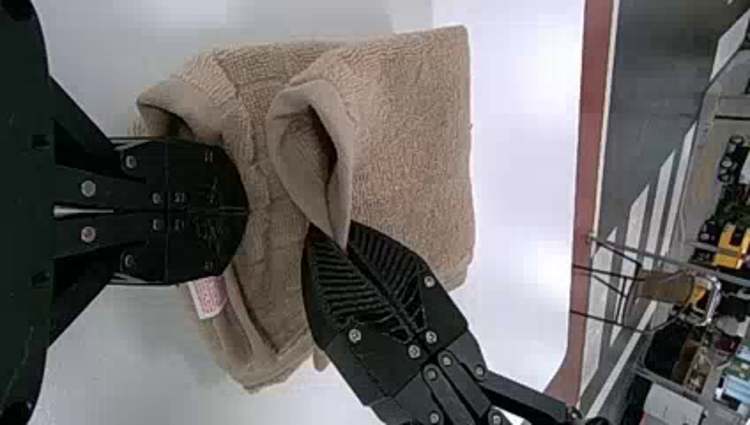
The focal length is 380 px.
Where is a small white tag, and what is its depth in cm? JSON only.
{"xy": [207, 287], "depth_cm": 18.5}
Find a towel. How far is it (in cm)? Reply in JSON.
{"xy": [375, 147], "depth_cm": 20.5}
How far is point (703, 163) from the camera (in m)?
5.854
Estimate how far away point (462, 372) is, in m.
0.159
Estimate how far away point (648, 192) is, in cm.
421.1
